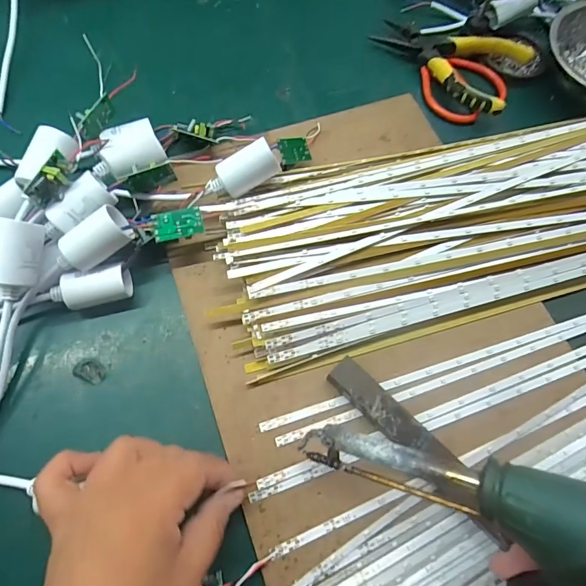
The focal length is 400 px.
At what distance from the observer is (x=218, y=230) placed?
1.010ft

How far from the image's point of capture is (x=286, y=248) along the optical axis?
0.28 metres

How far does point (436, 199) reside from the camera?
306 mm

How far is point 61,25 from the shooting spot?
0.40 m

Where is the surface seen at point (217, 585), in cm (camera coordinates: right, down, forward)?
(-4.4, 17.2, 23.3)

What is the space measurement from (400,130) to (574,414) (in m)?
0.27

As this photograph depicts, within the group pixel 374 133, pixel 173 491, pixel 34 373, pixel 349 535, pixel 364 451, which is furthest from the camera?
pixel 374 133

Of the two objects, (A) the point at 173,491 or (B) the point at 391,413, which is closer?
(A) the point at 173,491

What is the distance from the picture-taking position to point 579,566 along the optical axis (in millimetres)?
159

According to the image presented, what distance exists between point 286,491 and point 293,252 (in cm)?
16.1

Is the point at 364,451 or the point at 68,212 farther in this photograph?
the point at 68,212

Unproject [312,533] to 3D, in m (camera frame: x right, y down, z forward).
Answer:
(0.012, 0.152, 0.251)

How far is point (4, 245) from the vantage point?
252mm

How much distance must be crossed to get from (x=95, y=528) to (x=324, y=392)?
15.4 cm

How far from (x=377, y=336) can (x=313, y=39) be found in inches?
12.47

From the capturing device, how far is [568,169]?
0.31 m

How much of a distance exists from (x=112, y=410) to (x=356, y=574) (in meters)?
0.19

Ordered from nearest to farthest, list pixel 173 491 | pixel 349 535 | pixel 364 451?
1. pixel 173 491
2. pixel 364 451
3. pixel 349 535

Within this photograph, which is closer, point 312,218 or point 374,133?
point 312,218

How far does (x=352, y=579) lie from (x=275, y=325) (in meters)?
0.16

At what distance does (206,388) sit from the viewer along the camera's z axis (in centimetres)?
28.1

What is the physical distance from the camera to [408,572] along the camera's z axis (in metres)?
0.24

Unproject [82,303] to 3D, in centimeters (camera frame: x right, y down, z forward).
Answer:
(-15.0, 0.7, 28.2)
